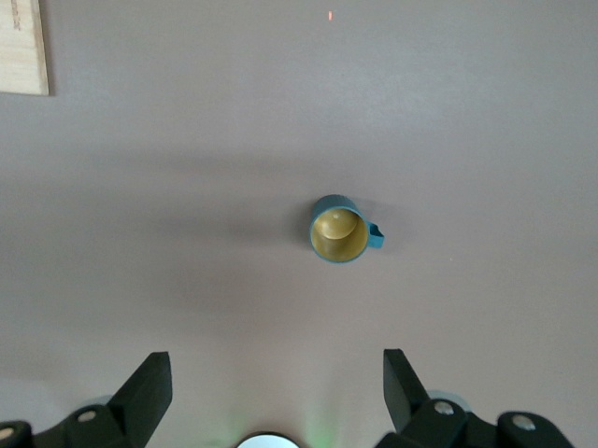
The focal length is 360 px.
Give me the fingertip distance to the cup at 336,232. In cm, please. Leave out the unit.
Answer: 42.1
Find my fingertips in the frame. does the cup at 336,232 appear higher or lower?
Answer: higher
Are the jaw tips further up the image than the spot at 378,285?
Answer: no
